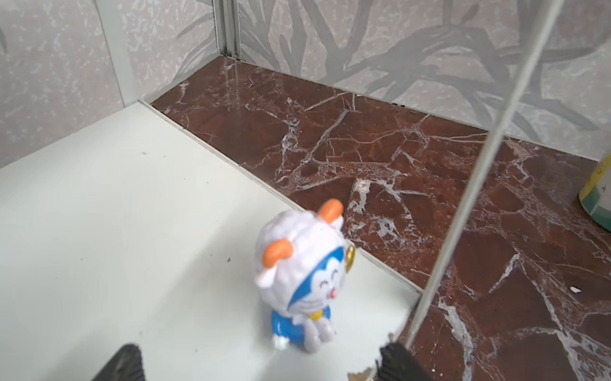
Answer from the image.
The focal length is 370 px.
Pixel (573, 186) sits 0.449 m from the camera.
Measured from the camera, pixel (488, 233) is 0.395 m away.
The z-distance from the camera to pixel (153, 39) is 0.540 m.
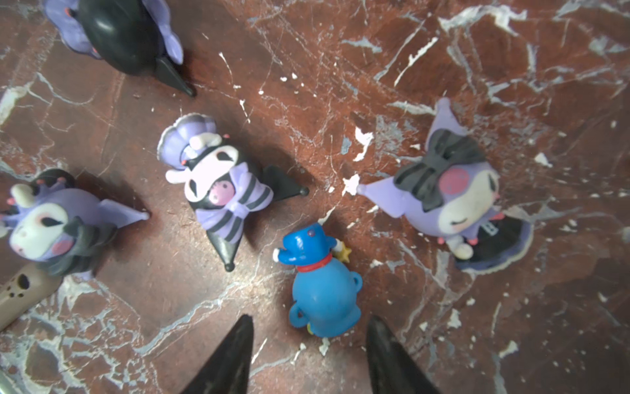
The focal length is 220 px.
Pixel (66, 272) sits 0.107 m from the camera.
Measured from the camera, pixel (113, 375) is 0.129 m away.
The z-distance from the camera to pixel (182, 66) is 0.132 m.
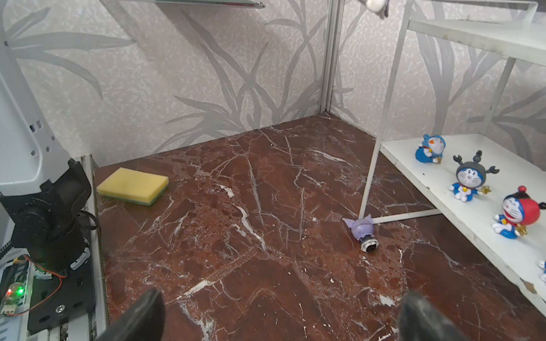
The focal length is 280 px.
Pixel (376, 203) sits 0.587 m from the camera.
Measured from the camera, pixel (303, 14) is 0.813 m away.
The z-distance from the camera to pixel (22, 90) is 0.316 m.
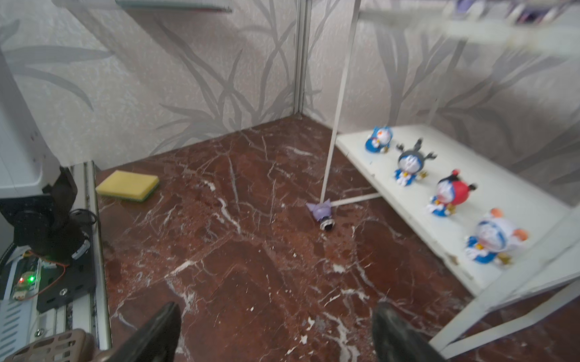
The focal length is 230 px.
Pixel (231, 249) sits 0.413 m from the camera.
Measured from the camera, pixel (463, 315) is 0.223 m away.
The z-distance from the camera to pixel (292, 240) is 0.439 m.
